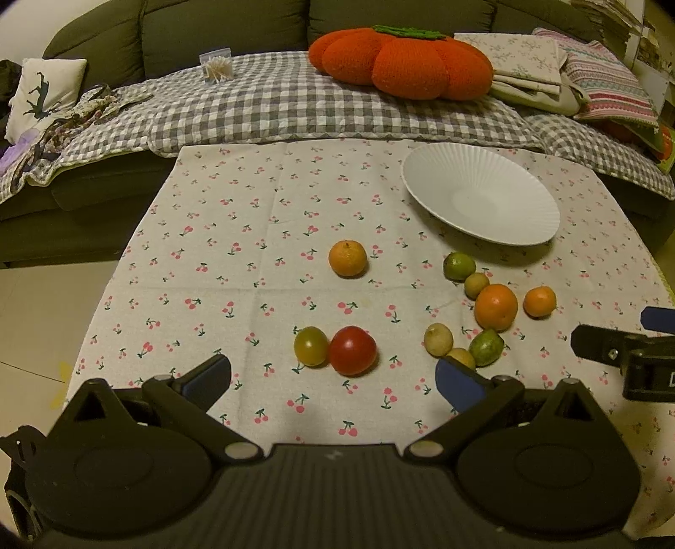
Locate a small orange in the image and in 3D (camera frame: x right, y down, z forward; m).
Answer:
[347, 258], at (0.013, -0.024, 0.295)

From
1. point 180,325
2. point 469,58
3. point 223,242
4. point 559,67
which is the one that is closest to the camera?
point 180,325

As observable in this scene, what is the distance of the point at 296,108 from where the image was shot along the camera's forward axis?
1.505 feet

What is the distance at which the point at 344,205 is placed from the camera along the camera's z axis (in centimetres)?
37.7

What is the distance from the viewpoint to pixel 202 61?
20.15 inches

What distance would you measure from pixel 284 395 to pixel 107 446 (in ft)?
0.64

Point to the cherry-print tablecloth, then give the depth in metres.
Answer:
(253, 237), 0.345 metres

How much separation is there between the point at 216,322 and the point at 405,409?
183mm

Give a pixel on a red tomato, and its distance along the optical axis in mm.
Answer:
(352, 349), 235 mm

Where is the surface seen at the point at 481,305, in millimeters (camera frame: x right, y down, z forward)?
(132, 20, 259)

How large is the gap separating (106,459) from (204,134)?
53.1 cm

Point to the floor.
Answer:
[38, 321]

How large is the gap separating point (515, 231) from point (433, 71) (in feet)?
0.99

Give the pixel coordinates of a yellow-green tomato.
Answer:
(310, 345)

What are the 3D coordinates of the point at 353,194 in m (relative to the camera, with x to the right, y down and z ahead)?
(0.025, -0.115, 0.390)

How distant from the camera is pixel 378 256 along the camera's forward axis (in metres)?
0.33

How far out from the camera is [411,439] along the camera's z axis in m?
0.21

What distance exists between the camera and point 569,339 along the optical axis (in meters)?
0.25

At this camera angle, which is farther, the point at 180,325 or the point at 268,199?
the point at 268,199

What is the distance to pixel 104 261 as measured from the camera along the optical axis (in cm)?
75.3

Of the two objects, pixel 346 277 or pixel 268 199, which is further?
pixel 268 199

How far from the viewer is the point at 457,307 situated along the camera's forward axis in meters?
0.28
